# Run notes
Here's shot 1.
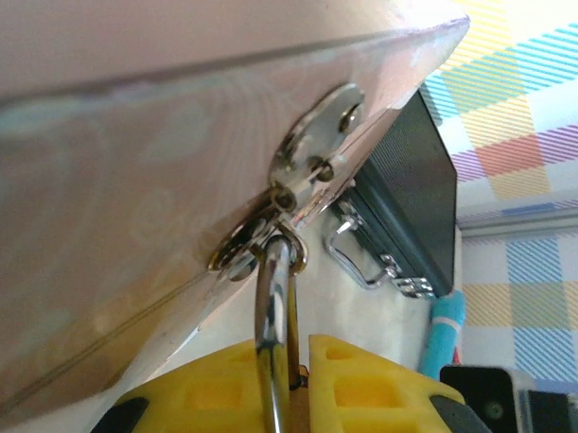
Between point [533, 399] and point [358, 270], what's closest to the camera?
Point [533, 399].
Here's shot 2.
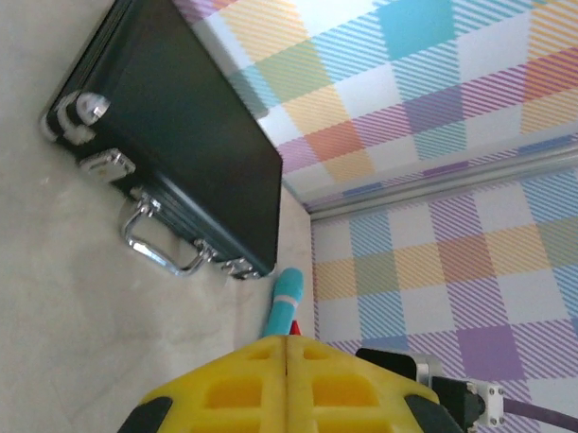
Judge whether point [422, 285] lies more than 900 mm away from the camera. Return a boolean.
False
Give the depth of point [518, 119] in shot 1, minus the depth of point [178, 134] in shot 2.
205 mm.
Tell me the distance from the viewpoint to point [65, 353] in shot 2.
269 mm.
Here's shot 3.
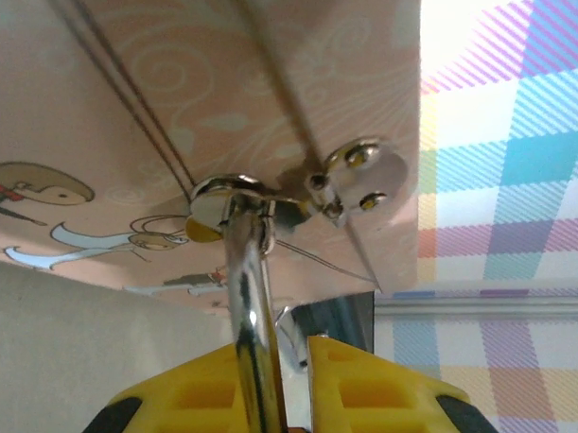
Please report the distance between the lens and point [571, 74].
413 mm.
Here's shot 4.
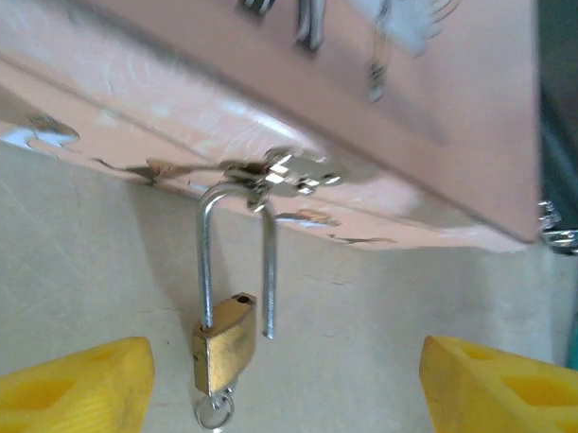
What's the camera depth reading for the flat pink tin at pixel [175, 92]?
72 mm.
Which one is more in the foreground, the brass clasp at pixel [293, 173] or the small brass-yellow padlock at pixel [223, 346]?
The brass clasp.
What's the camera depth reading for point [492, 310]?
307 mm.
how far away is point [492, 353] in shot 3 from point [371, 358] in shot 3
802 mm.
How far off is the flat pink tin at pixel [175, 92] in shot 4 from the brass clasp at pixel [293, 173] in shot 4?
37 mm.
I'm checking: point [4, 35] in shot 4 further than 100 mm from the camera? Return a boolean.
False
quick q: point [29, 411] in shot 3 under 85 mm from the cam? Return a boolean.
False
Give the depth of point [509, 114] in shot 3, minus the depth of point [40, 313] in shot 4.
344 mm.
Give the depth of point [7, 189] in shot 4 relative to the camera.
114 mm.
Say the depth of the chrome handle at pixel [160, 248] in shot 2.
383 mm.
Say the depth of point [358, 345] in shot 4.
204 mm.
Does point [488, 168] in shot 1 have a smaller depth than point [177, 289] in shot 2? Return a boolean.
False
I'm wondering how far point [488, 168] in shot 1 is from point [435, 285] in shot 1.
336 mm.
